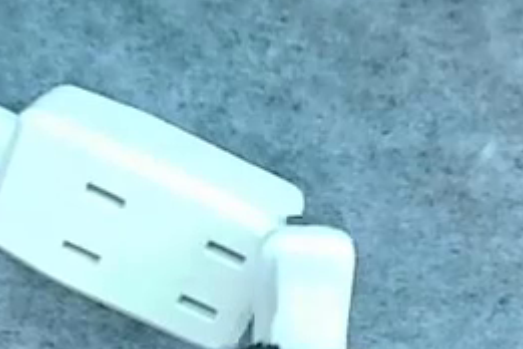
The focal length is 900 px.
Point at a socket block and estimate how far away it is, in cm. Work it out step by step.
Pixel: (121, 233)
Endpoints: (79, 291), (160, 121)
Size in pixels = sqrt((160 - 79)**2 + (291 - 121)**2) = 188 px
Real size ~ 3.2 cm
Distance = focal length * real size / size in pixels = 900 * 3.2 / 188 = 15.3 cm
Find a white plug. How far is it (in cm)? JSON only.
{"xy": [307, 285], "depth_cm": 13.7}
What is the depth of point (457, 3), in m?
0.15
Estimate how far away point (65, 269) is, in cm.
15.4
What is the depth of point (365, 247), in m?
0.18
